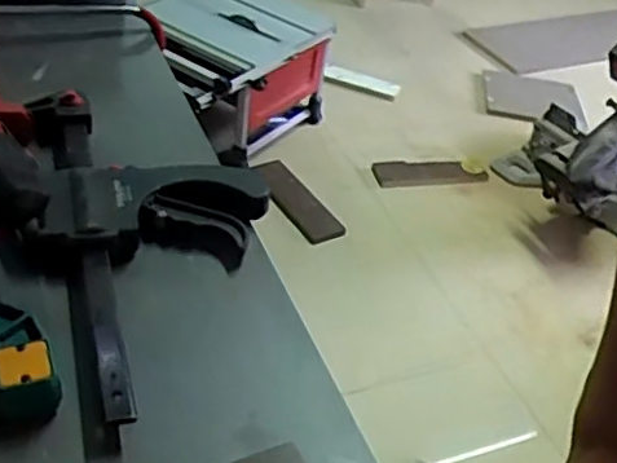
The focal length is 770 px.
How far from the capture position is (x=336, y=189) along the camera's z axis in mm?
1915

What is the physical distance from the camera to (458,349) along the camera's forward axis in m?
1.563

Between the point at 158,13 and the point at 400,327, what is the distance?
95.7 cm

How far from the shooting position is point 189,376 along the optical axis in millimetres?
444

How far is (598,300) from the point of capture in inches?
67.02

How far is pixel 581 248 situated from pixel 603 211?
0.106m

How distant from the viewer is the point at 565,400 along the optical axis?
1539mm

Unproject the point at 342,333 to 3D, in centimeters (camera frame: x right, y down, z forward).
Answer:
(6.6, 20.0, 151.2)

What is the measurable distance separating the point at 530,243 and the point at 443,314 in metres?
0.409

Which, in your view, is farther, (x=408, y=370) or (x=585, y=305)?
(x=585, y=305)

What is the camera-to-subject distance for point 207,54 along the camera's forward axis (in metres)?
1.794

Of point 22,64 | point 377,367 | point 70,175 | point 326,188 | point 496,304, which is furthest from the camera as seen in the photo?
point 326,188

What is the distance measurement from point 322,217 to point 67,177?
1.319 meters

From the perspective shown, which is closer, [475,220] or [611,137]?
[611,137]

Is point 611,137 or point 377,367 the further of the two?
point 611,137

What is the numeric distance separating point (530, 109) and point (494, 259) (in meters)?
0.843

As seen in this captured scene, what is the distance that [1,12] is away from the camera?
2.336ft

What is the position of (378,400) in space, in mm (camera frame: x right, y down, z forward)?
(135, 326, 1479)

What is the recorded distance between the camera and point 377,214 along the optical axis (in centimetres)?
186.7

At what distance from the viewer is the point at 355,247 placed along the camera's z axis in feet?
5.677

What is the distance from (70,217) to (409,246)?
1.350m

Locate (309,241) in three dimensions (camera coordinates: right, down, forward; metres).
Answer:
(0.003, 0.022, 1.700)

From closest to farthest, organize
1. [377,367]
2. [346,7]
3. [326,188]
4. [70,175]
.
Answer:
[70,175]
[377,367]
[326,188]
[346,7]
